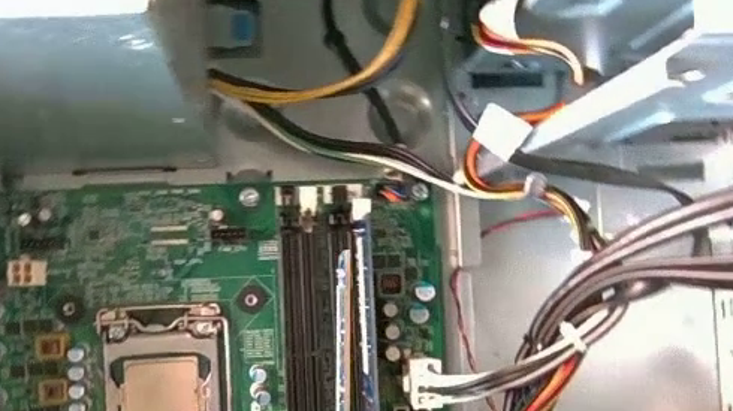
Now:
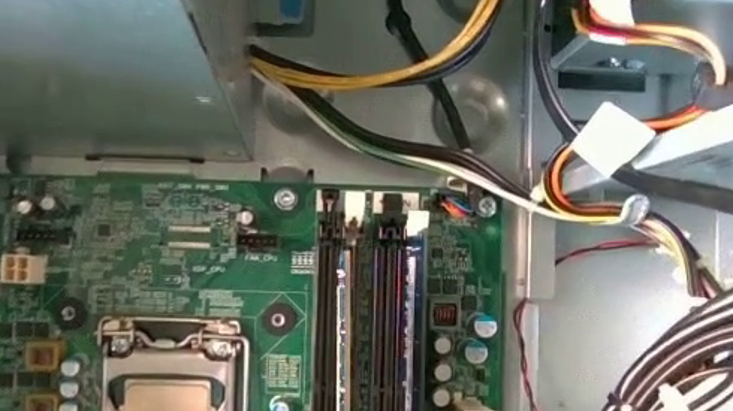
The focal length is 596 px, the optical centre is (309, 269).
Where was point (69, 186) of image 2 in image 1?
[61, 198]
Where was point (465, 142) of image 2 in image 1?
[398, 138]
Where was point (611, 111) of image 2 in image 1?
[494, 109]
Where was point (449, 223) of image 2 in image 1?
[389, 208]
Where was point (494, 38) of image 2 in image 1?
[414, 50]
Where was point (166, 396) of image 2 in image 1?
[160, 373]
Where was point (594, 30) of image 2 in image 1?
[487, 43]
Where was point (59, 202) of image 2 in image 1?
[53, 213]
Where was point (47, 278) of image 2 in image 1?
[47, 280]
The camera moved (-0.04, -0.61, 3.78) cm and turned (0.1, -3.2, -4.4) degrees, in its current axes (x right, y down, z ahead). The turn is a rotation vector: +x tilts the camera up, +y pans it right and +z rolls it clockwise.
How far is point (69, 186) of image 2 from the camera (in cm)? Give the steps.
In image 1: (61, 198)
Lens distortion: small
Without the rotation = (61, 198) rotated by (-0.1, 3.2, 4.4) degrees = (105, 183)
Shift in x = 105 - 69 = 36 px
Pixels from centre = 105 - 309 = -204 px
Depth = (focal length × move right - pixels from centre × move ahead) / shift = (596 × (-0.04) - (-204) × 3.78) / 36 = (-23.84 - (-771.12)) / 36 = 747.28 / 36 = 20.8 cm
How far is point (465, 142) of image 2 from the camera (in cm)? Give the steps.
In image 1: (398, 138)
Lens distortion: small
Without the rotation = (398, 138) rotated by (-0.1, 3.2, 4.4) degrees = (442, 146)
Shift in x = 442 - 465 = -23 px
Pixels from centre = 442 - 309 = 133 px
Depth = (focal length × move right - pixels from centre × move ahead) / shift = (596 × (-0.04) - 133 × 3.78) / (-23) = (-23.84 - 502.74) / (-23) = -526.58 / (-23) = 22.9 cm
